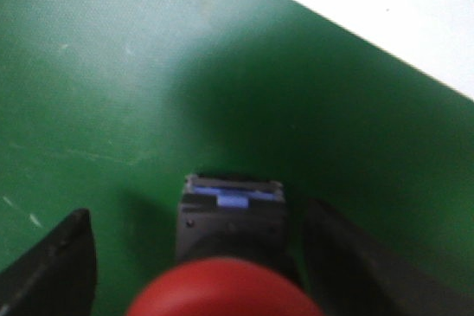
measured fingertip distance to the red button at (x=232, y=305): 41 mm
